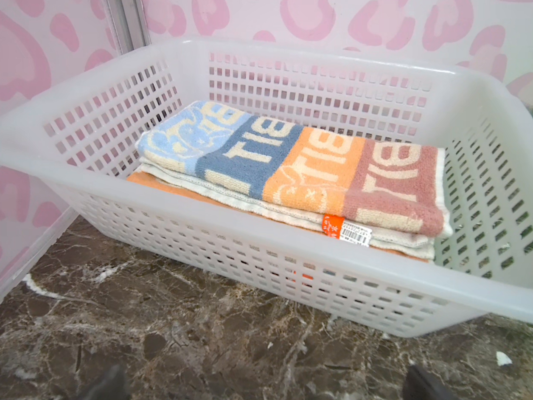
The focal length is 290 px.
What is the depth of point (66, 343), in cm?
20.0
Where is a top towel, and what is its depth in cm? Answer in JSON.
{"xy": [373, 182], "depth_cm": 24.5}
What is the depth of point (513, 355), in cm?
19.5
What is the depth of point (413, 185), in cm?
23.4
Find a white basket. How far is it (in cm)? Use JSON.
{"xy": [523, 263], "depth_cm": 14.1}
